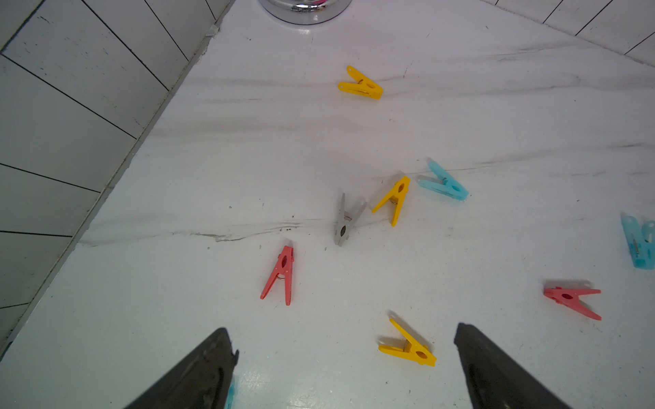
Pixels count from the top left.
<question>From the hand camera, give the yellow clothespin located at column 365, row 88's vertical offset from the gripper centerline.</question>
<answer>up by 8.0 cm</answer>
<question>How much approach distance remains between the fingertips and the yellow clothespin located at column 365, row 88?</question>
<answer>about 25.7 cm</answer>
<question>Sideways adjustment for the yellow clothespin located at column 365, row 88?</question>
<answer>right by 3.6 cm</answer>
